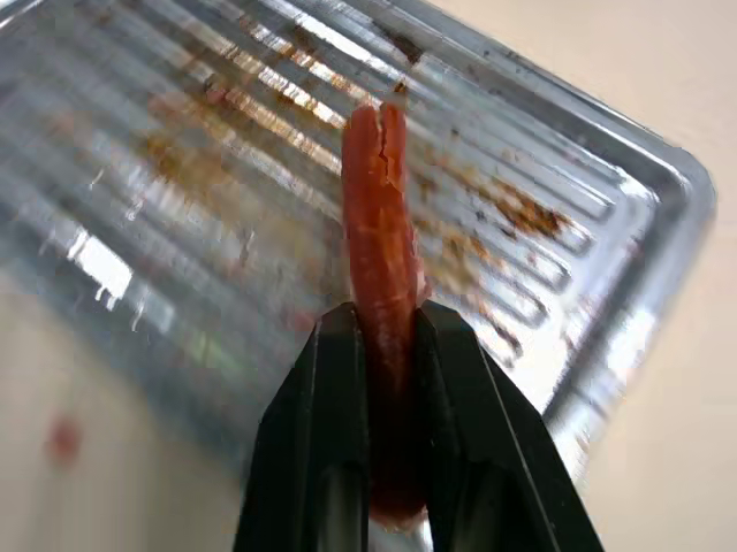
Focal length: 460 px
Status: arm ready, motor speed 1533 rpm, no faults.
Let me know the depth of the sausage @ (381, 242). Give it in mm. Number only.
Answer: 88
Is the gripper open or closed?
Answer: closed on an object
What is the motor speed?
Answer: 1533 rpm
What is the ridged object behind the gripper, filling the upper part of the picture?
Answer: a metal tray
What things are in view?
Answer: a sausage, a dirty metal tray, black gripper fingers, a pale surface
